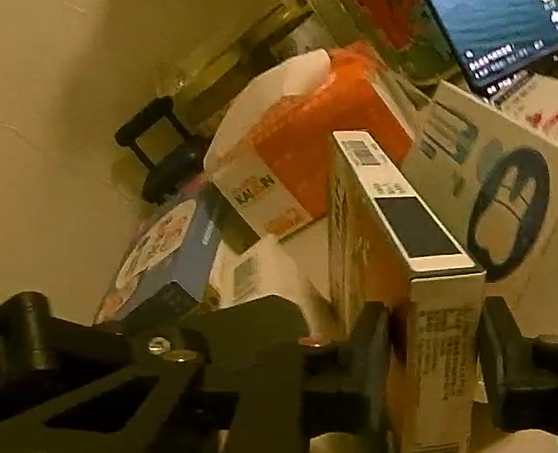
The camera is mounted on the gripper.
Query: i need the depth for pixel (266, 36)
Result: around 0.591 m
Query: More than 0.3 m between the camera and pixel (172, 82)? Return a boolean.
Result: true
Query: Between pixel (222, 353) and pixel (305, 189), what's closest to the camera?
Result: pixel (222, 353)
